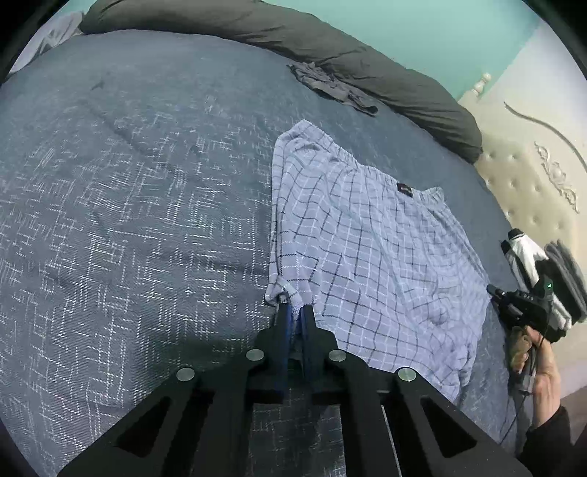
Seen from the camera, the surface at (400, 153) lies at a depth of 40.5 cm.
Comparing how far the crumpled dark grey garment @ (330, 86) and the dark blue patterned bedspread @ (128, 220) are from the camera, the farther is the crumpled dark grey garment.
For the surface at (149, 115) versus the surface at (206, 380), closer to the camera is the surface at (206, 380).
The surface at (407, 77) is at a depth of 60.6 cm.
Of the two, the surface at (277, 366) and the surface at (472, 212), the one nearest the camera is the surface at (277, 366).
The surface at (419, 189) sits 33.8 cm from the camera.
